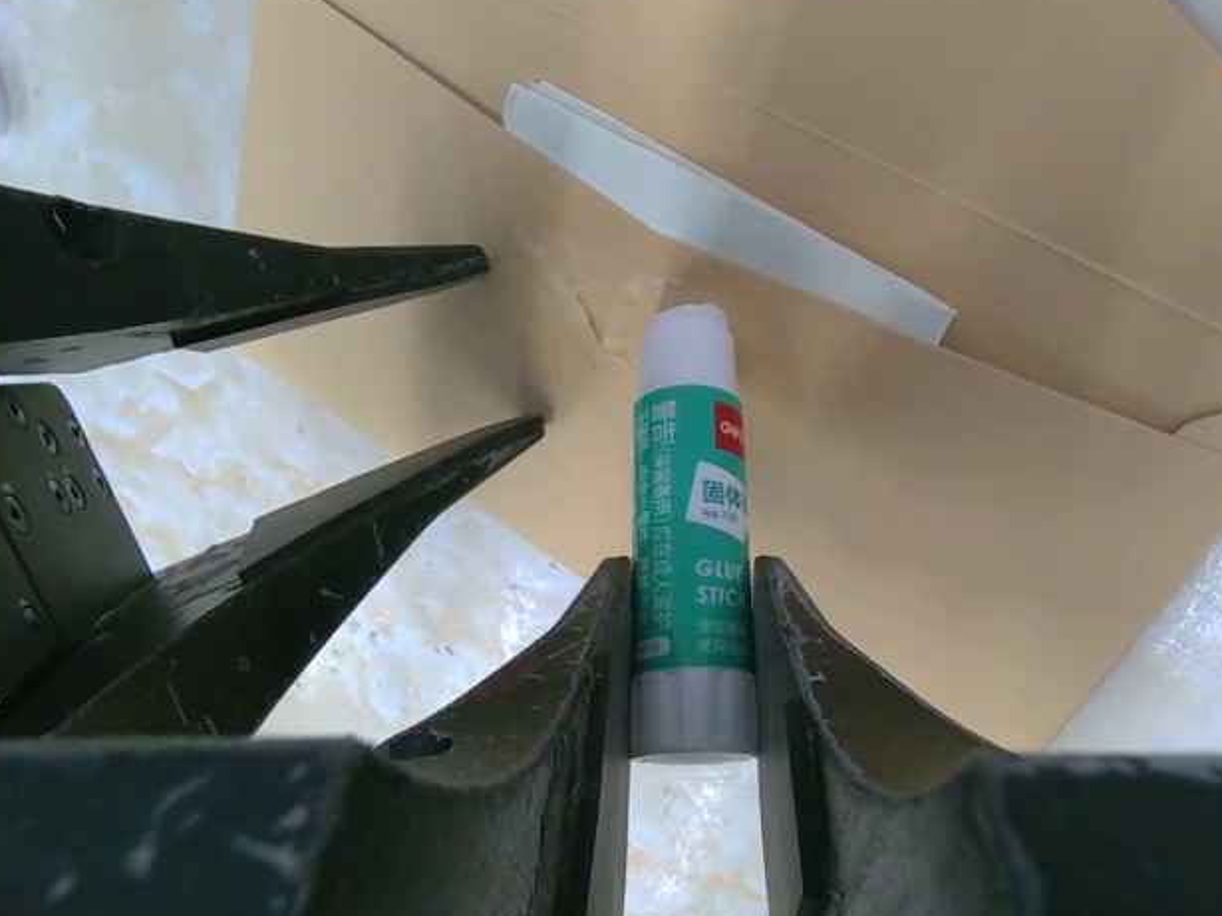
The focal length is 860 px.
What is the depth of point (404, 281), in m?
0.155
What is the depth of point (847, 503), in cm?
16.6
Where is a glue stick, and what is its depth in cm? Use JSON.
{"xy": [720, 736], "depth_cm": 7.5}
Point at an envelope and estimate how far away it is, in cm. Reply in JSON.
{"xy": [988, 503], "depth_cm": 15.4}
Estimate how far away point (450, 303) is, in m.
0.192
